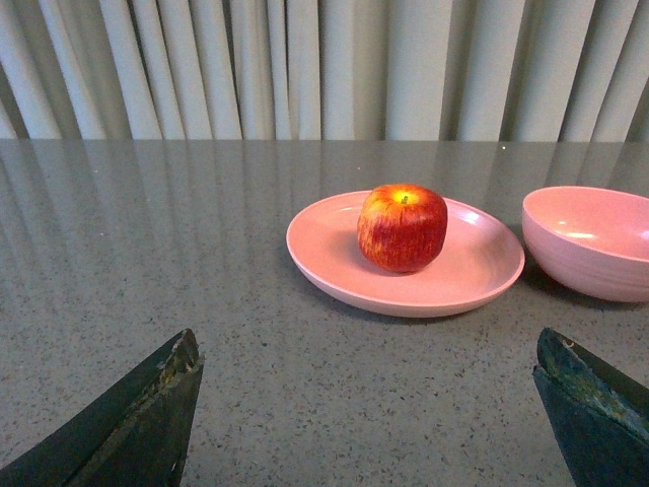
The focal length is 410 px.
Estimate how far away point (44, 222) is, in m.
0.426
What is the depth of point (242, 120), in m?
0.706
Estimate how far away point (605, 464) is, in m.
0.077
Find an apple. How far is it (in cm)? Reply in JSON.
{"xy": [402, 227], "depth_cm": 29.4}
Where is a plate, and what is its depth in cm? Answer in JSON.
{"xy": [326, 253], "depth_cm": 35.5}
